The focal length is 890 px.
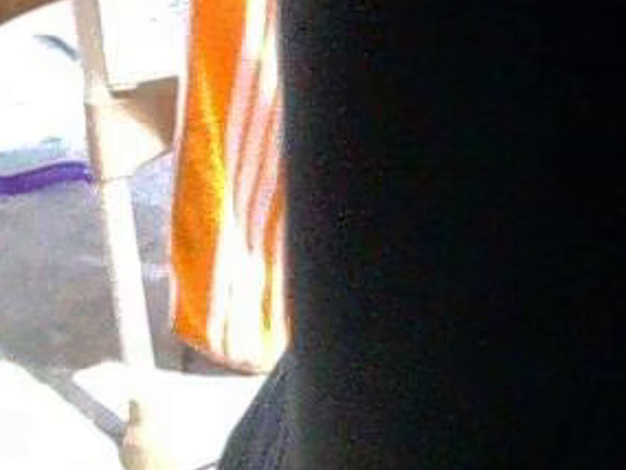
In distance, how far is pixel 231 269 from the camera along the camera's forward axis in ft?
3.39

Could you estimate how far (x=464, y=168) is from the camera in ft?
0.20

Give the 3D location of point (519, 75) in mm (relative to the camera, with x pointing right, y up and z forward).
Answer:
(14, 10, 57)

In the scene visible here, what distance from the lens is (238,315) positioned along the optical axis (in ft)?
3.51

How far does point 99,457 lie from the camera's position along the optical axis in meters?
0.99

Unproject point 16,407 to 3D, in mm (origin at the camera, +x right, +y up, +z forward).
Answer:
(-332, -193, 1036)

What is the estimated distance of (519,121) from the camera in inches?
2.27

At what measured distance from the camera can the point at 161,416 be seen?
0.98m

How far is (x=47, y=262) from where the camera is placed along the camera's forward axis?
1.23 meters

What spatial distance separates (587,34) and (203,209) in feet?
3.09

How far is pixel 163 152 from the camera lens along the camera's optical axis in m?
0.94

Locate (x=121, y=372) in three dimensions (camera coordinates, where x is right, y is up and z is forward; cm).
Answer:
(-22.7, -16.3, 109.1)

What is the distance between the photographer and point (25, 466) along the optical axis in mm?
975
